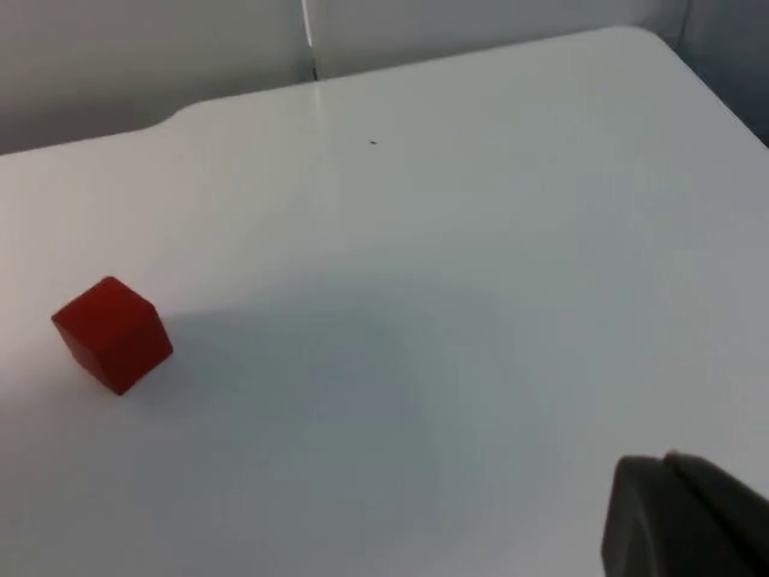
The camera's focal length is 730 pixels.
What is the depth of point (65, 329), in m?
0.477
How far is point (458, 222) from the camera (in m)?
0.589
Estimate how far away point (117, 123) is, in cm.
75.9
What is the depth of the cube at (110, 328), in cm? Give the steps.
Actual span ≈ 6.8 cm
Opposite edges: (83, 294), (147, 373)
Span in pixels = √((147 − 83)² + (373 − 294)²) = 102 px
Distance from the camera = focal length × actual span ÷ span in pixels = 730 × 6.8 ÷ 102 = 48.7 cm
